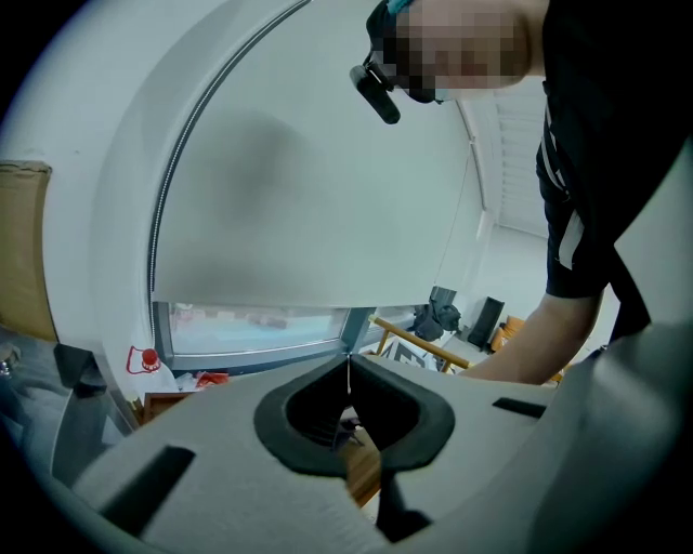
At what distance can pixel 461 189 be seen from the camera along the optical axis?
130.1 cm

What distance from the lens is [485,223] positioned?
2.460m

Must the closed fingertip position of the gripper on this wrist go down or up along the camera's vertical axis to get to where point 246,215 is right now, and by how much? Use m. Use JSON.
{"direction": "up", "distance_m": 0.201}

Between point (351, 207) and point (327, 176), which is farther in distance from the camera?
point (351, 207)

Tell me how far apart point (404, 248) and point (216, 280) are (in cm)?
83.6

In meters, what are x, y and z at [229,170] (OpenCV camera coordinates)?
(-0.265, -0.243, 0.289)

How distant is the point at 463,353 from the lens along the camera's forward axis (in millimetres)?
2310

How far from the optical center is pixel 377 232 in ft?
2.198

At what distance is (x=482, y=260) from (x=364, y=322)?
289.5 cm

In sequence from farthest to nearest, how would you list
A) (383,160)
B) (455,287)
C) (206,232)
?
(455,287)
(383,160)
(206,232)

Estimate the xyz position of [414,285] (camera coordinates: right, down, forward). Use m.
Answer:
(0.482, 0.064, 1.079)

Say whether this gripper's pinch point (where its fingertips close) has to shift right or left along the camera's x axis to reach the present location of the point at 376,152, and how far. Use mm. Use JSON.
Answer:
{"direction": "right", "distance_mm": 113}

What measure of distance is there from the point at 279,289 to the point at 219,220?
25.0cm

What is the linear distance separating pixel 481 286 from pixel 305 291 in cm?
398.3

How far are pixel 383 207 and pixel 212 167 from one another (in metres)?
0.601

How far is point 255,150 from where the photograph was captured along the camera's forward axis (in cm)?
30.7

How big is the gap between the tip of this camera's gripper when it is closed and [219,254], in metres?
0.398

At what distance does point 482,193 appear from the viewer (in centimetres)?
204.0

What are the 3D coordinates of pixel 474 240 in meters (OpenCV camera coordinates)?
(2.337, -0.634, 2.446)

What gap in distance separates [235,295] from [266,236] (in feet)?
0.594

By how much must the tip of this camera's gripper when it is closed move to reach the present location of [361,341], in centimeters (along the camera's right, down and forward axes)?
(9.2, 34.4, 83.7)

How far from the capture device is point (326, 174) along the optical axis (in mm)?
447

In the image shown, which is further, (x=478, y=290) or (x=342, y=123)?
(x=478, y=290)

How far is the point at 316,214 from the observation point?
472 millimetres

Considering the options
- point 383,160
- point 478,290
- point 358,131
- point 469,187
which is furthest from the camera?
point 478,290

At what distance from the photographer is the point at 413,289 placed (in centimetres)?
109.5

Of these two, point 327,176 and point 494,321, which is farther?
point 494,321
